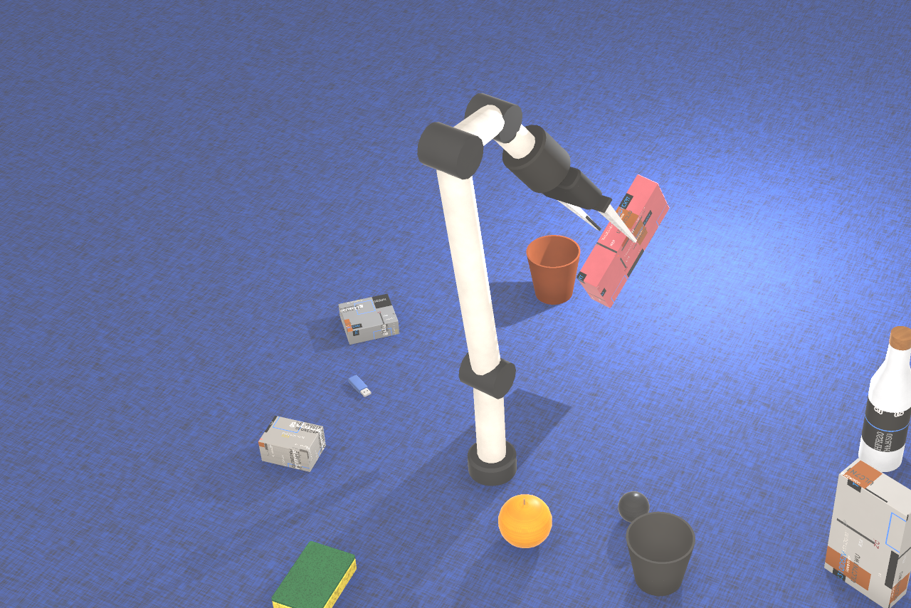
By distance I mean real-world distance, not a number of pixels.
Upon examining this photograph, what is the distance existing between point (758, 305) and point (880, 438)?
1.289ft

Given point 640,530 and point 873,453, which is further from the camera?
point 873,453

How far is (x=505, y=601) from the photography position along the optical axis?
192.6 cm

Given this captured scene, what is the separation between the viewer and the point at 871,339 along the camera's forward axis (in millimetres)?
2282

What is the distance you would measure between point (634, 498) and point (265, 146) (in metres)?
1.153

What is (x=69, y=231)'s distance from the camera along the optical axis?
2.619m

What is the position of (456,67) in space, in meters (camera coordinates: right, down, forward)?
(0.002, -0.480, 2.988)

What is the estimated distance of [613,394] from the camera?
2.217m

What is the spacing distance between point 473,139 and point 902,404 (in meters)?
0.725

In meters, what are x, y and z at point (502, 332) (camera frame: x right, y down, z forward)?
(0.075, 0.046, 2.342)

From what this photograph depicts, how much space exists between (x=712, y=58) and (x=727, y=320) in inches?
32.16

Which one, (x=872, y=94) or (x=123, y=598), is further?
(x=872, y=94)

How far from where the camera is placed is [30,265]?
2547mm

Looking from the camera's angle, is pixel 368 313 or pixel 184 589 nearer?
pixel 184 589

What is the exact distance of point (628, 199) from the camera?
2.148 metres

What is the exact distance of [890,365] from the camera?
1.965 m

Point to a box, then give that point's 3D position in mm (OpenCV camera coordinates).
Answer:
(369, 319), at (-138, 24, 2342)

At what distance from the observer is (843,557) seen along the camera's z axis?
1898 millimetres
